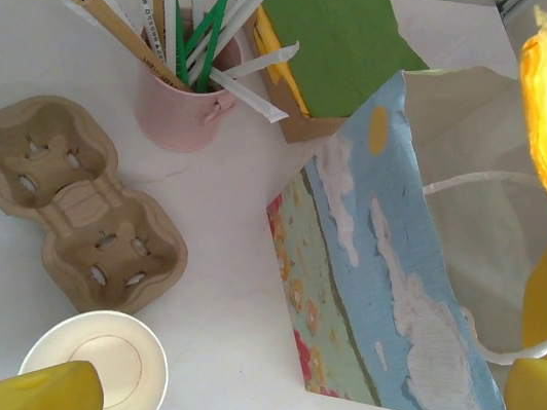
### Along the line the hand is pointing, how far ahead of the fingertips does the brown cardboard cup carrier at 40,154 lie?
about 31 cm

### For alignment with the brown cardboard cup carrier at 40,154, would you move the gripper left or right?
left

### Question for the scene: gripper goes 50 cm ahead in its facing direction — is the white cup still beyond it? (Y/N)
N

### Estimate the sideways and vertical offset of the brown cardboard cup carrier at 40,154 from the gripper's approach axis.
left by 25 cm; down by 3 cm

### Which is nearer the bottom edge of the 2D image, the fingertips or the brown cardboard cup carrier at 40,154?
the fingertips

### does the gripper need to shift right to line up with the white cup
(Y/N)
N

